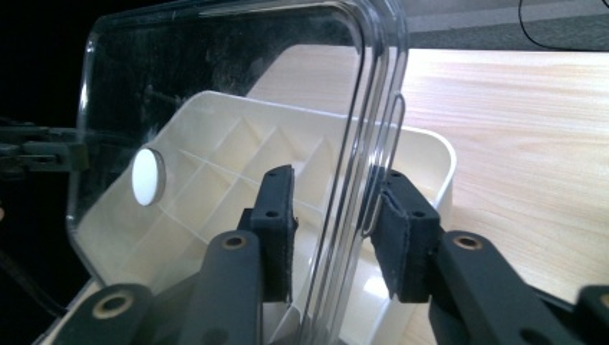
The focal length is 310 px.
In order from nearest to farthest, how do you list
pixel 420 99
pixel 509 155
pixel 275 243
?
pixel 275 243
pixel 509 155
pixel 420 99

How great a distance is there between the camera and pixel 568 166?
8.80 inches

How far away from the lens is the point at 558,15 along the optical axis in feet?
3.633

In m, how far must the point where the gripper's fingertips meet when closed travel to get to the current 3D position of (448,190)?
0.099

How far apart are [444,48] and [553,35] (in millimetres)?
351

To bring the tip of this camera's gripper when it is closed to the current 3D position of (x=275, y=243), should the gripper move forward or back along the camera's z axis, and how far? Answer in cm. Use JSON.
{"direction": "back", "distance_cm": 3.9}

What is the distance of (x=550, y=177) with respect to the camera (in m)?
0.224

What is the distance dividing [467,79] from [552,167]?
0.390 ft

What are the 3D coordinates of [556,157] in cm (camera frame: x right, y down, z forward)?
(18.8, -1.0, 23.0)

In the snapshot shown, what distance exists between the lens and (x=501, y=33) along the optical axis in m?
1.176

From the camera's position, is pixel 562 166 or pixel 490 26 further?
pixel 490 26

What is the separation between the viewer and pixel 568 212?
0.208 metres

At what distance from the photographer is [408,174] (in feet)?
0.768

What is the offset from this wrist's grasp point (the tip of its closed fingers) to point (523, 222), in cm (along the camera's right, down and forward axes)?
(14.4, 2.9, 10.3)

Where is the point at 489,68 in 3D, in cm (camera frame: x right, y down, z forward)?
(18.1, -10.1, 30.3)

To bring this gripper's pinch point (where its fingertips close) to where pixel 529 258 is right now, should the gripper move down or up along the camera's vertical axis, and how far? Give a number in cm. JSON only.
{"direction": "down", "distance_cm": 5.0}

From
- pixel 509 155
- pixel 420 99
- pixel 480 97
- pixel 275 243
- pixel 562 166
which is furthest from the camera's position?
pixel 420 99

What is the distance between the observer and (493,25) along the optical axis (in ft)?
4.002

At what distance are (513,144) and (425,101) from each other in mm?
92

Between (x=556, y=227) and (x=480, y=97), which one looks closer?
(x=556, y=227)

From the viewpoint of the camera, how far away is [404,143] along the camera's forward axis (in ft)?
0.692

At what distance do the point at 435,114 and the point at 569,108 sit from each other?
0.326 feet

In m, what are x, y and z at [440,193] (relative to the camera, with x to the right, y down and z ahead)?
(0.073, 0.012, 0.166)

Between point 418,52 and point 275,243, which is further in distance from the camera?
point 418,52

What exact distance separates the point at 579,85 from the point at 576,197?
10.6 centimetres

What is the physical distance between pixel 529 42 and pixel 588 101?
1111 millimetres

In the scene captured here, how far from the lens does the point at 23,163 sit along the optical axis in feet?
0.800
